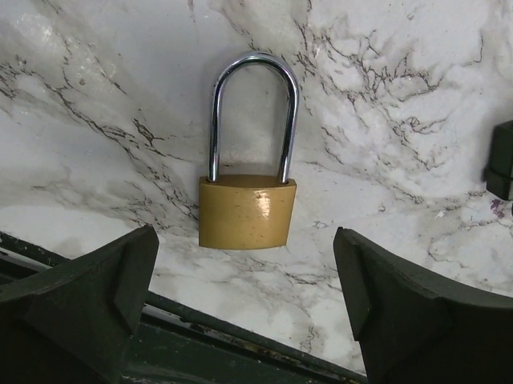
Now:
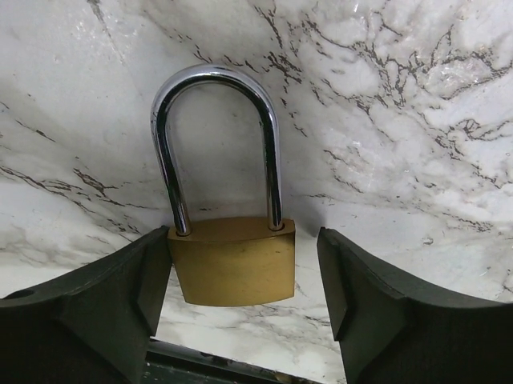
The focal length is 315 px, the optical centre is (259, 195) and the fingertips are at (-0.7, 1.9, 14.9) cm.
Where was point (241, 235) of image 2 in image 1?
[257, 185]
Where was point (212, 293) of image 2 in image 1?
[226, 234]
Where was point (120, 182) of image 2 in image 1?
[168, 135]
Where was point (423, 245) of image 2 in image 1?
[378, 212]
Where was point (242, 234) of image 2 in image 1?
[258, 185]
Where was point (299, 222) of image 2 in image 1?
[297, 182]
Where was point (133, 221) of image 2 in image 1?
[168, 170]
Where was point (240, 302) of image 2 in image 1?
[246, 245]
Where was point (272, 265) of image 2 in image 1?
[276, 212]
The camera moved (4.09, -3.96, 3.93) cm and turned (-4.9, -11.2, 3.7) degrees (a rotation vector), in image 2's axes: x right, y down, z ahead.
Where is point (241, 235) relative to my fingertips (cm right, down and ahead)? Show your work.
Match in image 1: (257, 185)
Lens distortion: small
Without the rotation = (257, 185) rotated by (4.9, 11.2, -3.7) degrees = (318, 156)
Parallax in y = 156 - 235 = -79 px
Pixels from centre = 156 - 195 = -39 px
Depth = (focal length * move down - pixels from centre * move ahead) / parallax = (315 * (-3.96) - (-39) * 3.93) / (-79) = (-1247.4 - (-153.27)) / (-79) = -1094.13 / (-79) = 13.8 cm
Right of the camera = (x - centre x) * depth / focal length = (241 - 259) * 13.8 / 315 = -0.8 cm
Down from the camera = (y - centre y) * depth / focal length = (235 - 195) * 13.8 / 315 = 1.8 cm
Offset = (right, down, depth) - fingertips = (-0.8, 1.8, 13.8) - (-0.7, 1.9, 14.9) = (-0.1, -0.1, -1.1) cm
Between the fingers? yes
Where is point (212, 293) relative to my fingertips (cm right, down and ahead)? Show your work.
Match in image 1: (226, 234)
Lens distortion: small
Without the rotation = (226, 234) rotated by (4.9, 11.2, -3.7) degrees = (289, 207)
Parallax in y = 207 - 293 = -86 px
Pixels from centre = 207 - 195 = 12 px
Depth = (focal length * move down - pixels from centre * move ahead) / parallax = (315 * (-3.96) - 12 * 3.93) / (-86) = (-1247.4 - 47.16) / (-86) = -1294.56 / (-86) = 15.1 cm
Right of the camera = (x - centre x) * depth / focal length = (212 - 259) * 15.1 / 315 = -2.3 cm
Down from the camera = (y - centre y) * depth / focal length = (293 - 195) * 15.1 / 315 = 4.7 cm
Offset = (right, down, depth) - fingertips = (-2.3, 4.7, 15.1) - (-0.7, 1.9, 14.9) = (-1.6, 2.8, 0.2) cm
Between the fingers? no
